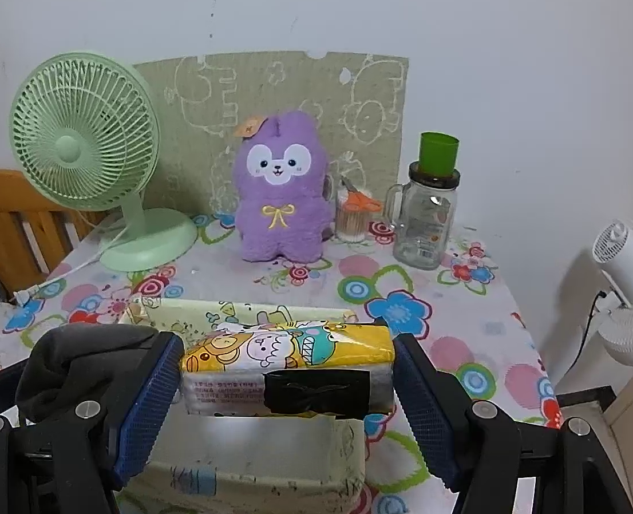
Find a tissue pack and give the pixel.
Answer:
[285, 370]

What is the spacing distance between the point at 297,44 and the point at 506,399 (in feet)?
1.773

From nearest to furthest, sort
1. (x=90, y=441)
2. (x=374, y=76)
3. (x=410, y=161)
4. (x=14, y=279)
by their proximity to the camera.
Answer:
(x=90, y=441), (x=374, y=76), (x=410, y=161), (x=14, y=279)

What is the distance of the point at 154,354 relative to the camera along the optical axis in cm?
9.5

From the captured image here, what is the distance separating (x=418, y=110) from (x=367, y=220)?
0.196m

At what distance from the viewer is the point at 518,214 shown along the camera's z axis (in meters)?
0.592

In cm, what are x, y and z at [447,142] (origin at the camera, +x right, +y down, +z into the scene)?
(16.9, -14.3, 41.0)

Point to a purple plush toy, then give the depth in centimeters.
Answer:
(281, 198), 47.2 centimeters

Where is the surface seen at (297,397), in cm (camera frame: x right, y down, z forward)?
(-0.5, 4.4, 10.4)

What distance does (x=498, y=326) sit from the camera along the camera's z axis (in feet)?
1.322

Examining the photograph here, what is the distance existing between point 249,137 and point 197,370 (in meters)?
0.444

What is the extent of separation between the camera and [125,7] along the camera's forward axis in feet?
1.335

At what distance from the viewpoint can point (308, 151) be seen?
19.20 inches

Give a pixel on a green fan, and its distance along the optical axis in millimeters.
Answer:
[88,153], 331 millimeters

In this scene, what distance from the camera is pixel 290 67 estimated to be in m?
0.480

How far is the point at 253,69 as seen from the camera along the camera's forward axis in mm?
483

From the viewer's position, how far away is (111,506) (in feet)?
0.150

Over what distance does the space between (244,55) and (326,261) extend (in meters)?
0.341

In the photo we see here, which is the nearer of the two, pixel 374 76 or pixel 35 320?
pixel 35 320

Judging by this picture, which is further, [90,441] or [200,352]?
[200,352]

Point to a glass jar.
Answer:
(426, 221)
